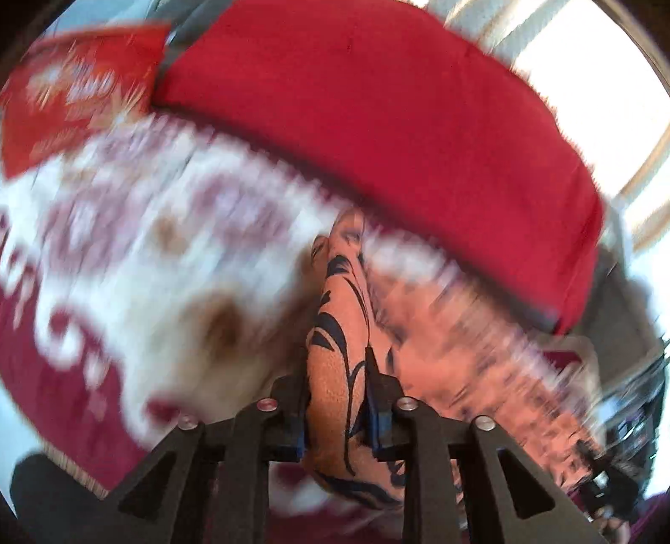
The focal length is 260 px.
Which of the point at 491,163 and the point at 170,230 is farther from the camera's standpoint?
the point at 491,163

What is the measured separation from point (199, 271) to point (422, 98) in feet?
1.458

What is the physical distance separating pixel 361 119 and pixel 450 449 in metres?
0.450

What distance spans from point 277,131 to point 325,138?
0.270 ft

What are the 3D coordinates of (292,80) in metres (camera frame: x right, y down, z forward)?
(-0.070, -0.327, 0.347)

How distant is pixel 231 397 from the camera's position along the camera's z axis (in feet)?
0.528

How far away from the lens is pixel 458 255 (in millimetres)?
470

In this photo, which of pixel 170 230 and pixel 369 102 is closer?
pixel 170 230

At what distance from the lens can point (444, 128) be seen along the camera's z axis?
388mm

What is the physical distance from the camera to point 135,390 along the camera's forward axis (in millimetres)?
125

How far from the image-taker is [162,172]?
238 mm

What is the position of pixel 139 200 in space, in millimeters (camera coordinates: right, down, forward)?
(-197, -75, 200)

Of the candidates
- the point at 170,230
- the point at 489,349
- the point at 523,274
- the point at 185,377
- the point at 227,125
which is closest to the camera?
the point at 185,377

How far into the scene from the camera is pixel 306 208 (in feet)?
1.120

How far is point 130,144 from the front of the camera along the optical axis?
0.783 feet

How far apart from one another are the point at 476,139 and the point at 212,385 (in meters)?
0.546

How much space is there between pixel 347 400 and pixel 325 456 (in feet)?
0.084

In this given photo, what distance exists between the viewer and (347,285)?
122mm

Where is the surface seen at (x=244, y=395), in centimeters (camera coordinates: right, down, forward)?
(-6.7, 9.1, 16.7)

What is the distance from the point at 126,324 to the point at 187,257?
8.1 cm

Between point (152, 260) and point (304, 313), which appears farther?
point (304, 313)

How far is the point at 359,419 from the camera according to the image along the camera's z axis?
0.276 feet

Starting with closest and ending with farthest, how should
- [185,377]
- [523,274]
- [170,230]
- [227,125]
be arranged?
[185,377] → [170,230] → [227,125] → [523,274]
